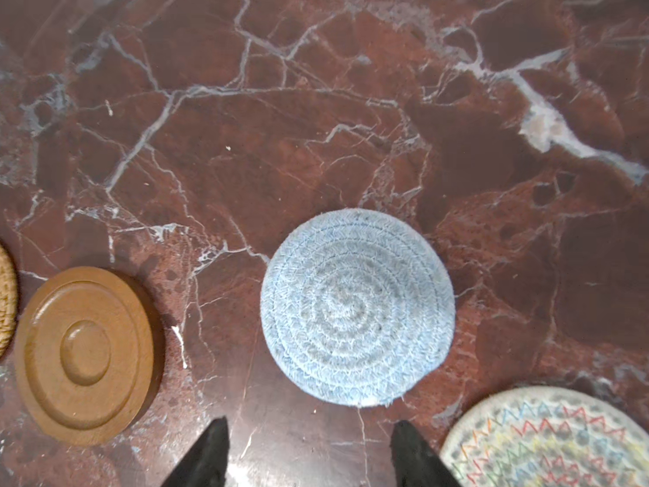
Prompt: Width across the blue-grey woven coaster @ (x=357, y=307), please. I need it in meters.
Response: 0.107 meters.

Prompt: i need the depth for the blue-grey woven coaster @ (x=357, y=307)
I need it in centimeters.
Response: 16.7 centimeters.

